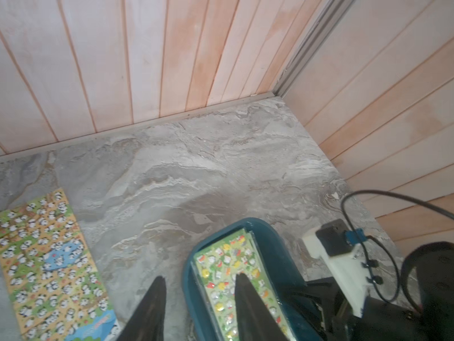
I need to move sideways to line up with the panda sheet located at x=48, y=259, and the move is 213 mm to the left.
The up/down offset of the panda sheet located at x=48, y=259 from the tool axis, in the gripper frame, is 132 mm down.
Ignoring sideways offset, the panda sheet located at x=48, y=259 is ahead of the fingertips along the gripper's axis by 125 mm.
